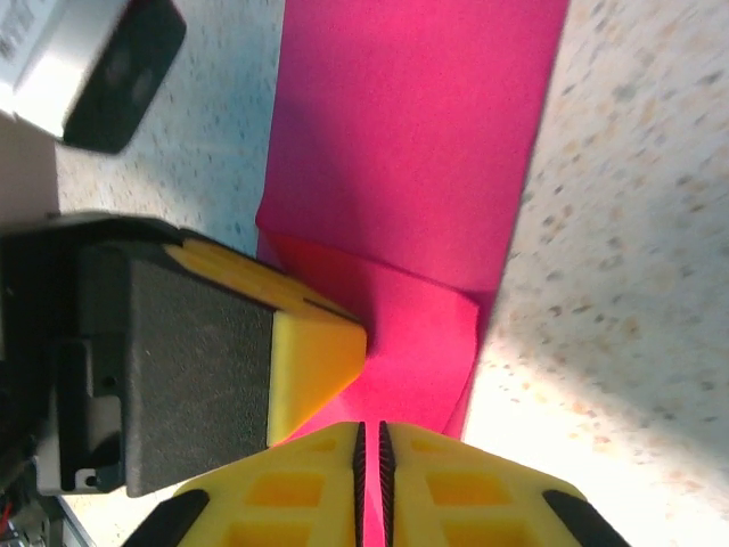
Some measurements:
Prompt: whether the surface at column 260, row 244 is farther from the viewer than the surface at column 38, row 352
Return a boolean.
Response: true

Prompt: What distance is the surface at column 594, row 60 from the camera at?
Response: 99 millimeters

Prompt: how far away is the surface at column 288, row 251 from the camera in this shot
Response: 163 millimeters

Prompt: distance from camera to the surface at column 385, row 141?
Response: 134 millimeters

